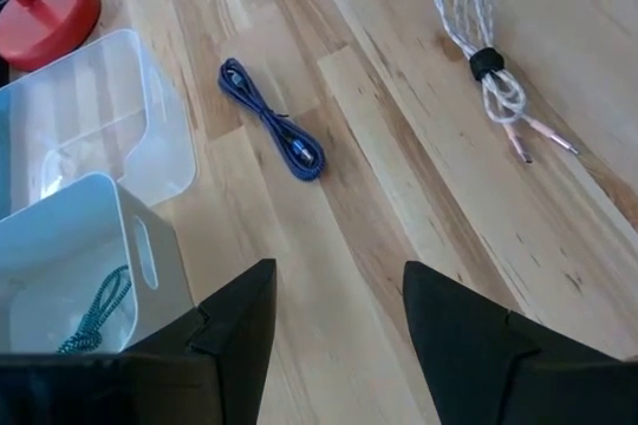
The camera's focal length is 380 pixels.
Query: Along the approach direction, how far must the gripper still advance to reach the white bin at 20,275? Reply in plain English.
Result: Looking down the gripper's axis, the fingertips are behind the white bin at 20,275 by 21.2 centimeters.
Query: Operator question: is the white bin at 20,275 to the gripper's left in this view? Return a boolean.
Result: true
